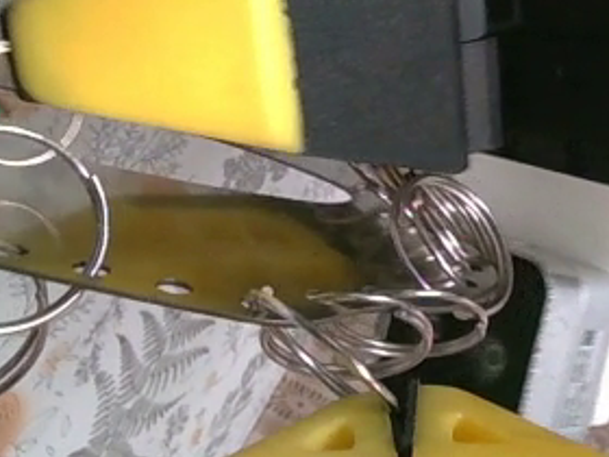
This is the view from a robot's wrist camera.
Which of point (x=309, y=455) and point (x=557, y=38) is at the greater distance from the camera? point (x=557, y=38)
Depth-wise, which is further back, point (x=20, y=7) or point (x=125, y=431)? point (x=125, y=431)
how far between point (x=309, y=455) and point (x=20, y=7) 7 centimeters
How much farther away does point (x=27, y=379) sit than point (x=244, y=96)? 31 centimeters
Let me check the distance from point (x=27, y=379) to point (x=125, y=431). 11 centimeters
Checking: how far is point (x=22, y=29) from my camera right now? 12 centimeters
